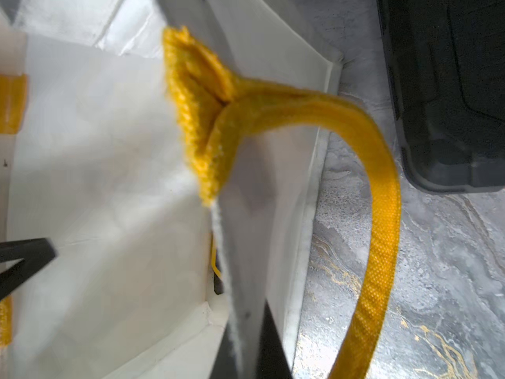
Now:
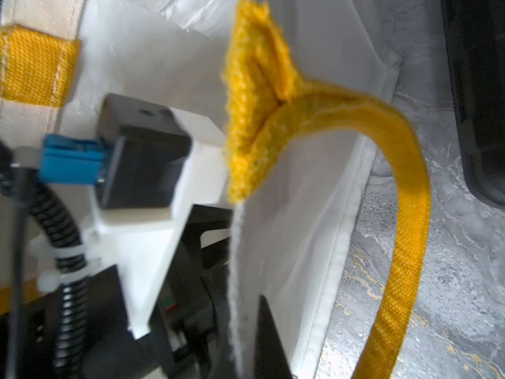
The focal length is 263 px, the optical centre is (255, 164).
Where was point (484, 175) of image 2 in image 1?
[414, 166]
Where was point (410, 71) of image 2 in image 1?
[359, 74]
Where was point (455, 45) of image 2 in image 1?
[389, 51]
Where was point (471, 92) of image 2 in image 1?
[401, 93]
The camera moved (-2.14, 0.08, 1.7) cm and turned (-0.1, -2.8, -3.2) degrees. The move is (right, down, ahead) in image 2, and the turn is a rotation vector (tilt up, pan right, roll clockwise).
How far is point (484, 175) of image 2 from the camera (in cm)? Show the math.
Same point in image 1: (414, 166)
Lens distortion: small
With the camera's turn undone = (414, 166) rotated by (0.1, 2.8, 3.2) degrees = (432, 175)
Shift in x = 432 - 484 = -52 px
Pixels from centre = 432 - 255 = 177 px
Depth = (focal length * move right - pixels from centre * move ahead) / shift = (263 * (-2.14) - 177 * 1.7) / (-52) = (-562.82 - 300.9) / (-52) = -863.72 / (-52) = 16.6 cm
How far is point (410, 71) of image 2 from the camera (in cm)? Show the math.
Same point in image 1: (359, 74)
Lens distortion: small, but non-square pixels can throw off triangulation
Estimated depth: about 24.7 cm
